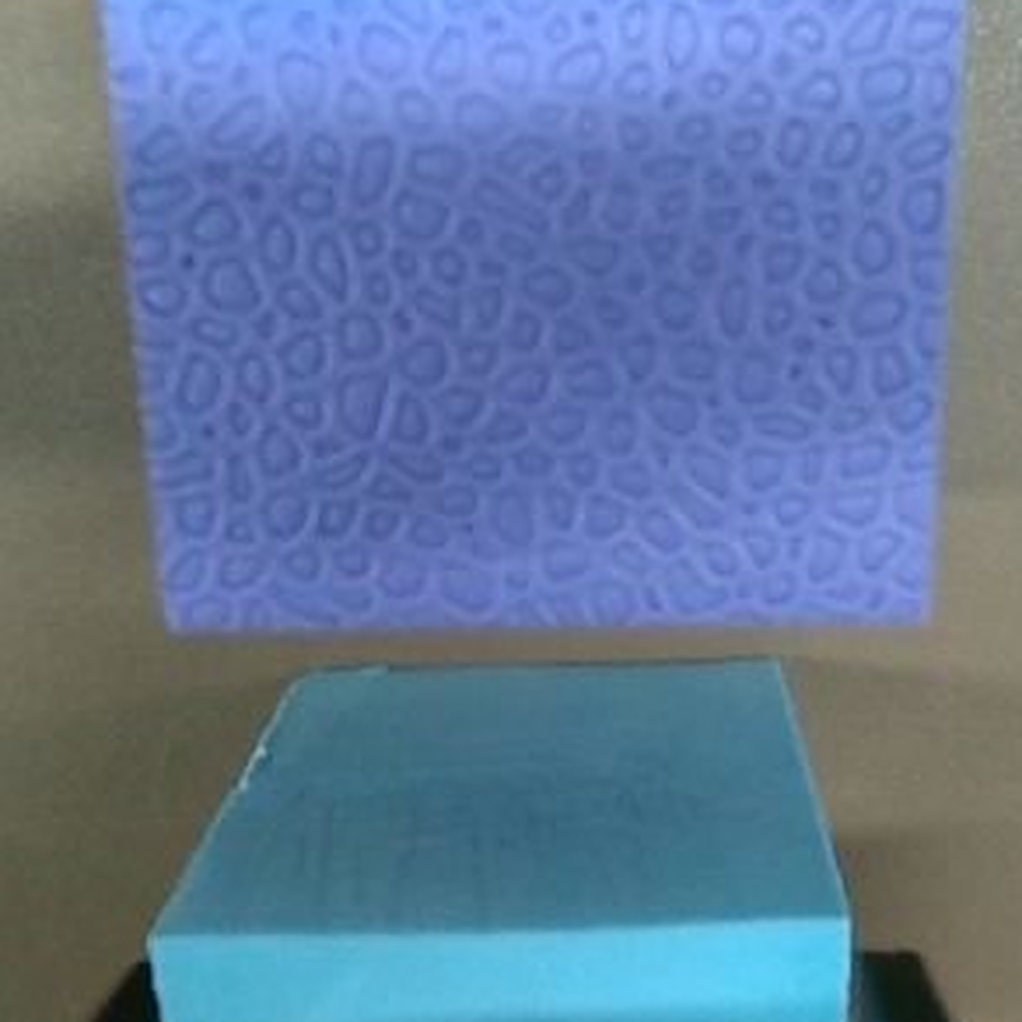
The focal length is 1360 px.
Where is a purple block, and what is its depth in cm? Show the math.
Pixel: (537, 113)
Edges: (127, 214), (950, 206)
Apparent size = √((950 - 127)² + (214 - 206)²) = 823 px
True size ≈ 5.8 cm
Depth = focal length · true size / apparent size = 1360 · 5.8 / 823 = 9.6 cm
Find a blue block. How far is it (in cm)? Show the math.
Pixel: (509, 936)
Edges: (162, 1008), (845, 1008)
Apparent size = 845 - 162 = 683 px
True size ≈ 5.8 cm
Depth = focal length · true size / apparent size = 1360 · 5.8 / 683 = 11.5 cm
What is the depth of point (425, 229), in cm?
9.5
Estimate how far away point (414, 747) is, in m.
0.149
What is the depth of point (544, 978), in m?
0.116
